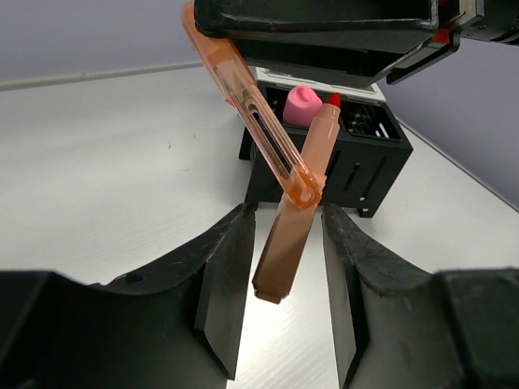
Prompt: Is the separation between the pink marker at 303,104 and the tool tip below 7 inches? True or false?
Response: false

